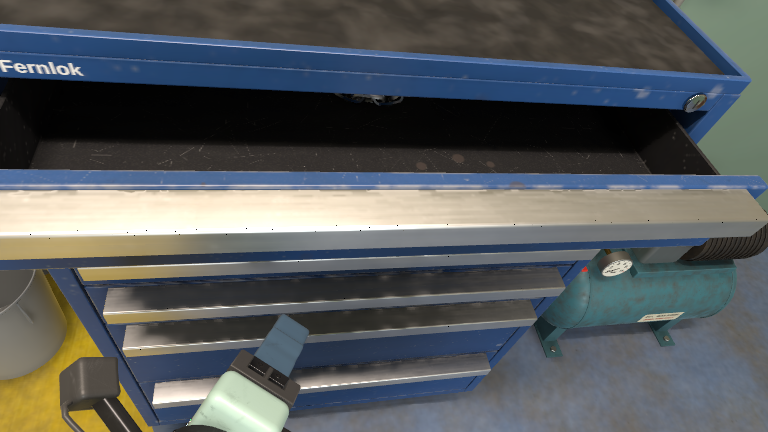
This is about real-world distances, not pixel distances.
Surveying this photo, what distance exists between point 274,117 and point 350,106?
0.270ft

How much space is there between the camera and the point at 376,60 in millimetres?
374

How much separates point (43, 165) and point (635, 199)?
479 mm

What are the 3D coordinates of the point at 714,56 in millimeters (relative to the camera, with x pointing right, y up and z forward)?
(338, 163, 493)

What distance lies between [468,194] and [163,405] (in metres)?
0.669

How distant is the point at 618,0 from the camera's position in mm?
549

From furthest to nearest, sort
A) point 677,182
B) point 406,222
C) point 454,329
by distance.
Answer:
point 454,329 → point 677,182 → point 406,222

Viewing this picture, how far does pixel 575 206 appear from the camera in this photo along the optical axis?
36.6 centimetres

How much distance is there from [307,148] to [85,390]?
0.270 metres

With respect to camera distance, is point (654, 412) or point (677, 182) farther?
point (654, 412)

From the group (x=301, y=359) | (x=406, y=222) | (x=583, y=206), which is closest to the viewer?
(x=406, y=222)

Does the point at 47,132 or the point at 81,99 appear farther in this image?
the point at 81,99

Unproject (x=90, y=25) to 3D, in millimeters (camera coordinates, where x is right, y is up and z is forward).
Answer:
(-210, 137, 346)

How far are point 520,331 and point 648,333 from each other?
0.815 meters

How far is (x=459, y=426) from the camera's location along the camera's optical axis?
1.173m

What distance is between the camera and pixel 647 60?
46.9 cm

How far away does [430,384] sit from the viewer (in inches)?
39.98

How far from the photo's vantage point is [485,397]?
4.037 feet

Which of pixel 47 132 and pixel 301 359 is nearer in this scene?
pixel 47 132

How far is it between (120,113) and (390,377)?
0.615 meters

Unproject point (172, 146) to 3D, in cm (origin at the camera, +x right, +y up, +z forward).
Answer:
(-18.9, 6.2, 43.2)

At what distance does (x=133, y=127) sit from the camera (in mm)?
438

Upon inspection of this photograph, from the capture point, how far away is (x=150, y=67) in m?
0.348
